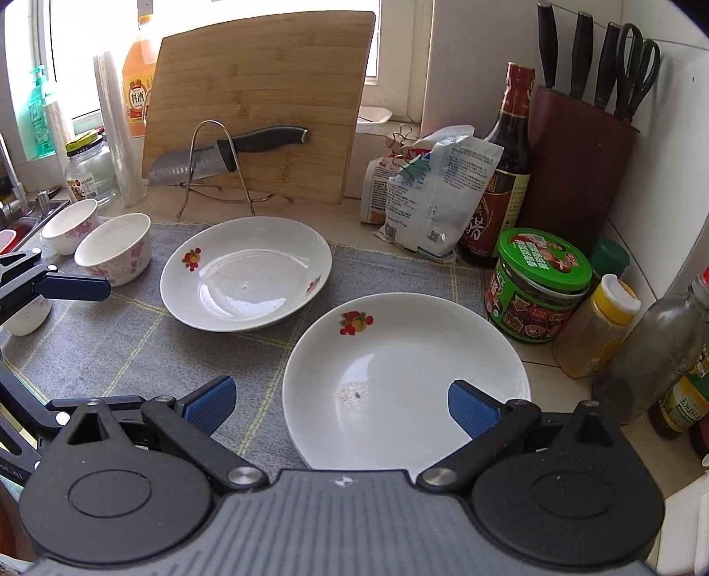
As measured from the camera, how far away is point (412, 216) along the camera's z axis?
36.3 cm

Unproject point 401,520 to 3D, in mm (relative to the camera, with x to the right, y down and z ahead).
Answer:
(9, 35, 44)

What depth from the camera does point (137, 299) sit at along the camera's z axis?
1.072ft

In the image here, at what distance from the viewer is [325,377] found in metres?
0.26

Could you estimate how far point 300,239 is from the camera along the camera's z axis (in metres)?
0.37

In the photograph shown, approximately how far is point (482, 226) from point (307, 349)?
0.24 metres

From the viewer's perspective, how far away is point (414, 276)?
14.21 inches

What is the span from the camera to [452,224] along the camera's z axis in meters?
0.34

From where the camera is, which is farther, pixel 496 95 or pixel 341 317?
pixel 496 95

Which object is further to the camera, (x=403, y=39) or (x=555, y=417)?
(x=403, y=39)

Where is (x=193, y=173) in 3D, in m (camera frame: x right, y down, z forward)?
(-0.215, -0.188, 0.414)

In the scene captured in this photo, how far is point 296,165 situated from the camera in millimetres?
369

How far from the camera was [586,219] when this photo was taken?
0.29 meters

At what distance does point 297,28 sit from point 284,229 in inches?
10.46

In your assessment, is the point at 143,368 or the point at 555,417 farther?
the point at 143,368

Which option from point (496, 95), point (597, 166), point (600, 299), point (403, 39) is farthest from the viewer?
point (403, 39)

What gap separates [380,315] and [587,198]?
27.1cm

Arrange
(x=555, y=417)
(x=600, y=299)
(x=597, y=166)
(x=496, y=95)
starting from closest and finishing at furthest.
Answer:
(x=555, y=417) → (x=600, y=299) → (x=597, y=166) → (x=496, y=95)

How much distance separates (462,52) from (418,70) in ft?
0.42

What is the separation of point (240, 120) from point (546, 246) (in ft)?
1.29

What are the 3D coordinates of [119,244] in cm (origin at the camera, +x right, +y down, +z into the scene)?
(-30.3, -8.0, 36.8)

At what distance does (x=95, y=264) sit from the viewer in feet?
0.95

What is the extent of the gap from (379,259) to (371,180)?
108 millimetres
